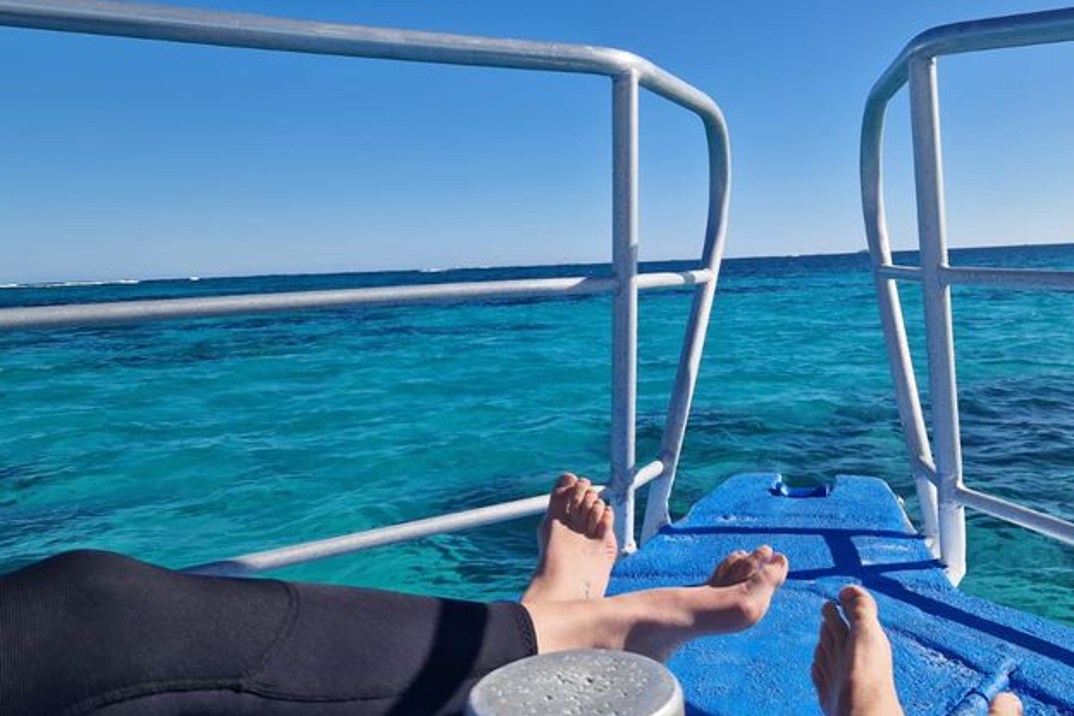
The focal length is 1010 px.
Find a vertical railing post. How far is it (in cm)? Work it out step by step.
Pixel: (937, 315)
Edge pixels: (921, 57), (952, 579)
Size in pixels = √((952 - 921)² + (579 - 57)²) = 523 px
Real size ≈ 80.3 cm
Distance from the camera = focal length × real size / size in pixels = 1010 × 80.3 / 523 = 155.1 cm
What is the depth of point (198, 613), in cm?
87.8
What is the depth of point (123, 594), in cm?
85.7
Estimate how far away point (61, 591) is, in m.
0.848
